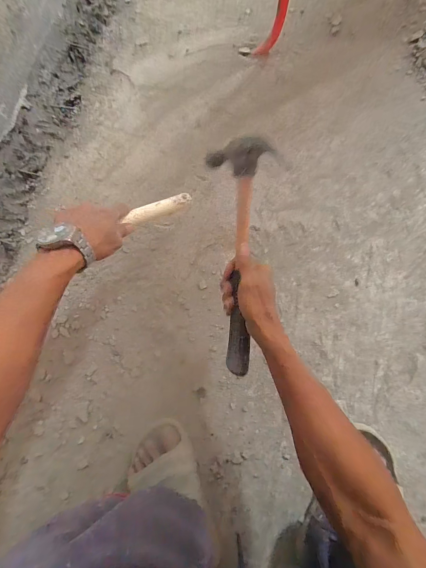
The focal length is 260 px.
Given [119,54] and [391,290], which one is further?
[119,54]

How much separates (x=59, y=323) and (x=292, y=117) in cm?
65.0

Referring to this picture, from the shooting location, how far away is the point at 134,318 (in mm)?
523

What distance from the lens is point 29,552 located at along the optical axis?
0.646ft

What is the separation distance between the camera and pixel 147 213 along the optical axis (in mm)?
435

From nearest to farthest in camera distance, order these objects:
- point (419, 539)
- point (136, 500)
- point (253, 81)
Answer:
point (419, 539)
point (136, 500)
point (253, 81)

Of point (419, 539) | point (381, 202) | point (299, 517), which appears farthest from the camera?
point (381, 202)

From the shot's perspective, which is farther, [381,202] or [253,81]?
[253,81]

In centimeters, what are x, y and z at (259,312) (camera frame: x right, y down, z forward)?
(5.8, 3.6, 33.0)

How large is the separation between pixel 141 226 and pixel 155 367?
28.5 centimetres

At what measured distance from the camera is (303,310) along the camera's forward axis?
1.690ft

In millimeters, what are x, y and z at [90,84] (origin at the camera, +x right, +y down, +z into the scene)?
(-277, -449, 595)

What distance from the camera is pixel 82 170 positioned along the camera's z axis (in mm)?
564

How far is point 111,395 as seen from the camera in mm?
500

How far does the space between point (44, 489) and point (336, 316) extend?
61.9cm

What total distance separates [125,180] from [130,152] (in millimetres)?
65

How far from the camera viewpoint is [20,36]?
54.6 cm

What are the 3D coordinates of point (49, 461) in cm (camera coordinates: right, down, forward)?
(-29.6, 32.2, 47.8)

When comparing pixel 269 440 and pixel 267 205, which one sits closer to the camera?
pixel 269 440

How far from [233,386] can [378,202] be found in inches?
18.39

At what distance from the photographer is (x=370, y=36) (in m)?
0.60

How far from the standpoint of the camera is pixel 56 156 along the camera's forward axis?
56.7 centimetres

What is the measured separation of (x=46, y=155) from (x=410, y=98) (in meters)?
0.80
